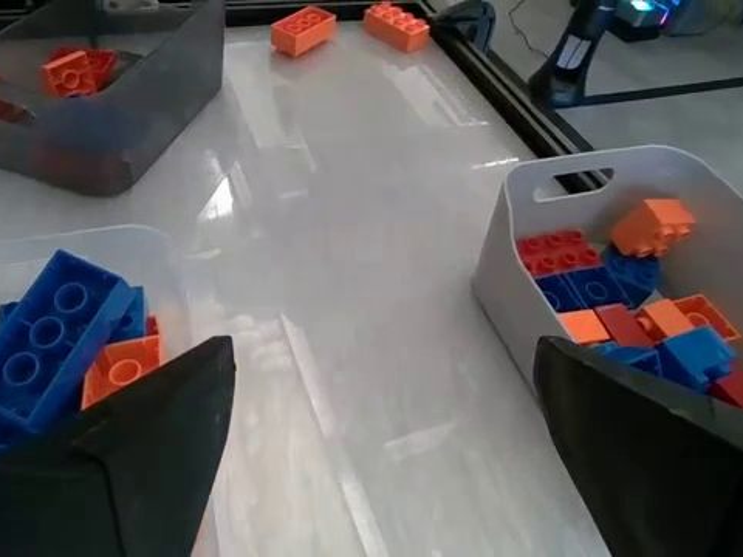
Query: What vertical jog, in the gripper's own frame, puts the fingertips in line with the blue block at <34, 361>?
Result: down: 0.042 m
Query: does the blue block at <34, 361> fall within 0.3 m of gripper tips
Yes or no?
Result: yes
